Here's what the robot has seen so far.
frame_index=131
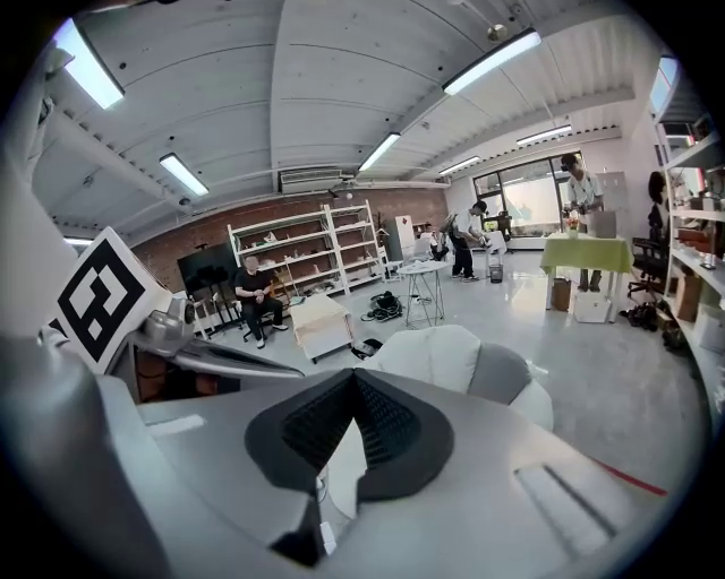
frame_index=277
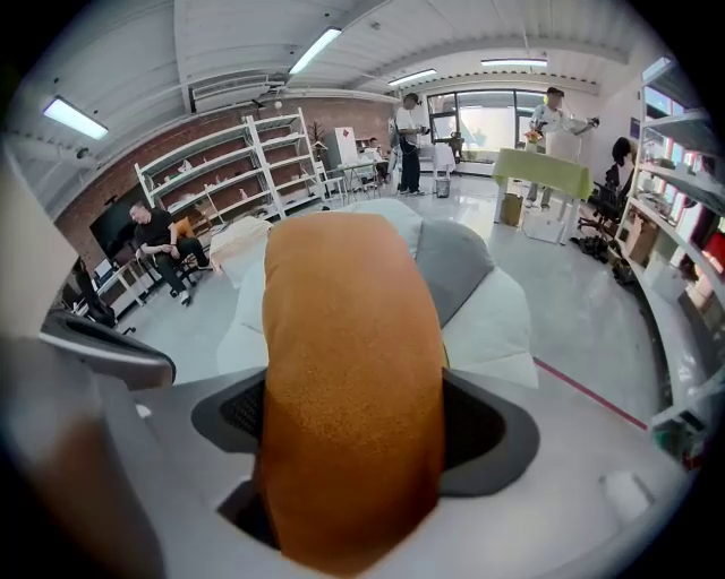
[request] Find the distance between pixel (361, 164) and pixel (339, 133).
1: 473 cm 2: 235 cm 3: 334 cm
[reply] 3
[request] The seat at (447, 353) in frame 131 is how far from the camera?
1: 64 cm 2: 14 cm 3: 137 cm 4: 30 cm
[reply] 1
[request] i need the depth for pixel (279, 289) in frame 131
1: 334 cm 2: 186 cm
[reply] 1
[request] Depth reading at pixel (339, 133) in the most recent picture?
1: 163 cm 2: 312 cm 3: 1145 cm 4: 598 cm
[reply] 2
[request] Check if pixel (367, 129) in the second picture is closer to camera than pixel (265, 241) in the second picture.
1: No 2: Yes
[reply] 1
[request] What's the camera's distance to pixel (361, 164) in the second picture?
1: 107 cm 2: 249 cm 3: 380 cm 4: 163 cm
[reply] 1
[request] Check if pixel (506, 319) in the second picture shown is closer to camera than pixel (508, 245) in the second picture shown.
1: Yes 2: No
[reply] 1
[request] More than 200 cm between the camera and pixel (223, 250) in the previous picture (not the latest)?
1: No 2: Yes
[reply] 2
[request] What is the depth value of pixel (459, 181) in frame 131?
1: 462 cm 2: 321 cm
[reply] 1
